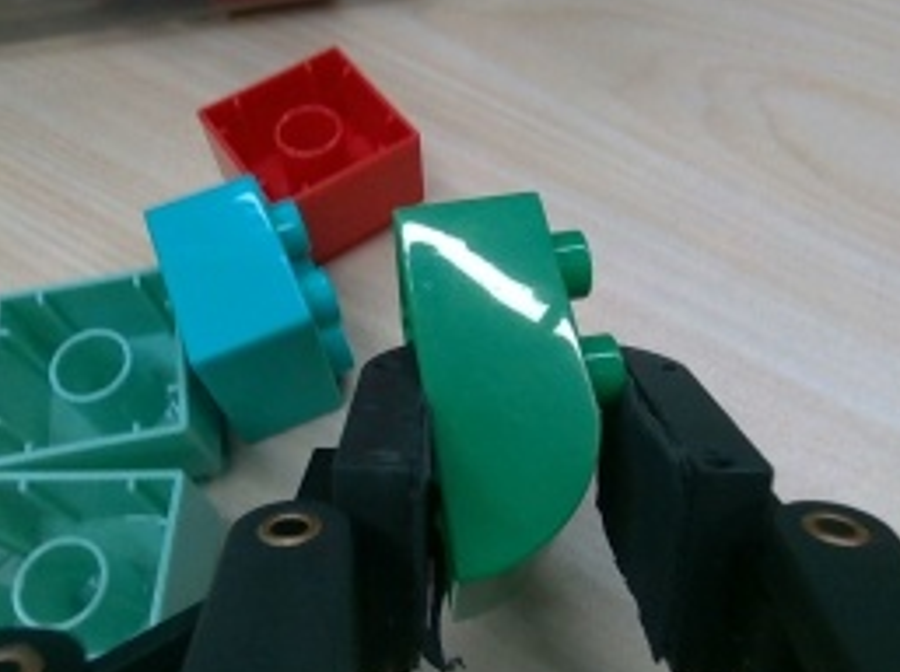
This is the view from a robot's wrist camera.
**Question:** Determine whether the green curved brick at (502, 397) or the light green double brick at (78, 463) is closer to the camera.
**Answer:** The green curved brick is in front.

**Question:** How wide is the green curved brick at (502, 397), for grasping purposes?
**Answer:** That'd be about 24 mm.

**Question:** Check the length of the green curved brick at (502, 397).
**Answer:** I'd guess 40 mm.

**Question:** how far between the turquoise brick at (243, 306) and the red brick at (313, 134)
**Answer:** 52 mm or so.

